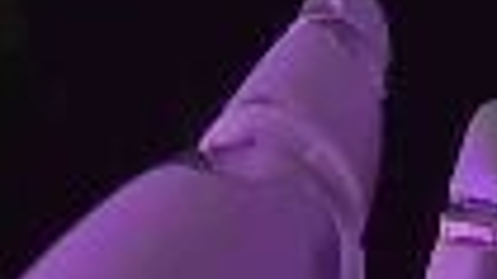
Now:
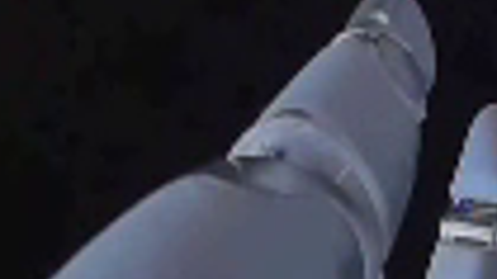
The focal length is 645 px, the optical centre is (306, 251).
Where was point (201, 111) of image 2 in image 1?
[206, 72]
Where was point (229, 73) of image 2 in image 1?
[237, 20]
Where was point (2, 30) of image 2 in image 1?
out of view
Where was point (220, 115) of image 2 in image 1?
[228, 61]
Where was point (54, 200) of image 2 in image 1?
[64, 147]
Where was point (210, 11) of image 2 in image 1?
out of view
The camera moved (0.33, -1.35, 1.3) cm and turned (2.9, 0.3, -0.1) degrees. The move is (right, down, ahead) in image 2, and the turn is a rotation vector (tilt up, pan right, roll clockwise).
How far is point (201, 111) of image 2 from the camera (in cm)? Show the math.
Match in image 1: (206, 72)
Lens distortion: too large to triangulate
Estimated depth ≈ 65.1 cm
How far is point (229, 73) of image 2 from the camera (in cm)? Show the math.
Match in image 1: (237, 20)
Lens distortion: too large to triangulate
Estimated depth ≈ 65.5 cm
